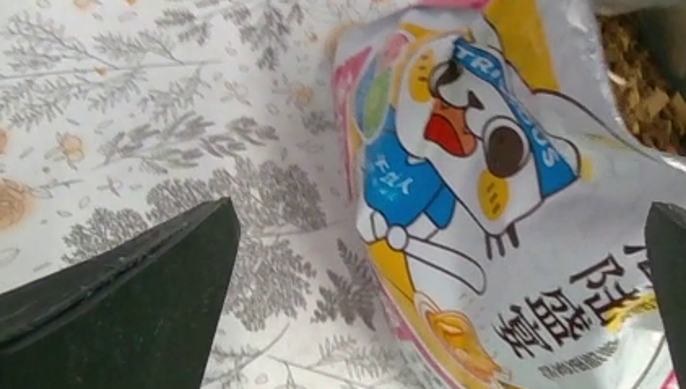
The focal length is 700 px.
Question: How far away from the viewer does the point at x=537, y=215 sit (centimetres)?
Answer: 26.7 cm from the camera.

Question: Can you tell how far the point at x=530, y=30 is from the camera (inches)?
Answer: It's about 8.5 in away.

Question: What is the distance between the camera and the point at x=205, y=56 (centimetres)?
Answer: It's about 47.9 cm away.

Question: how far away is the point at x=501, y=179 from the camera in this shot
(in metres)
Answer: Roughly 0.286 m.

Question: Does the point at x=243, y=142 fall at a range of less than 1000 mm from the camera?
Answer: Yes.

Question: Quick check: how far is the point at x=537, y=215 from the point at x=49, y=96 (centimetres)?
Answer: Close to 32.3 cm.

